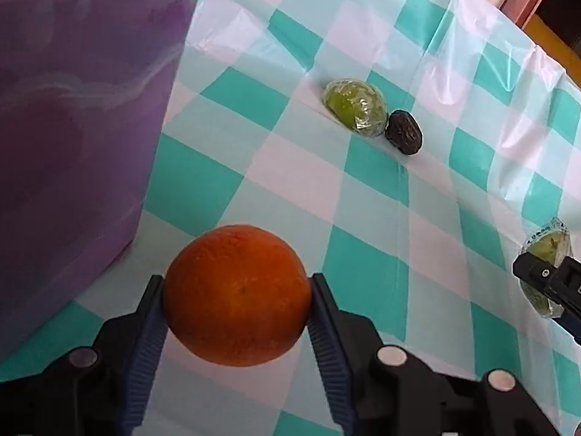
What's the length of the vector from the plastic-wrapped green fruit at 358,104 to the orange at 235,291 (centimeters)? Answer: About 23.9 centimetres.
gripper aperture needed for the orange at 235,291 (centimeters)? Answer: About 4.3 centimetres.
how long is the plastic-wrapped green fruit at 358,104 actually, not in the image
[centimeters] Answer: About 6.0 centimetres.
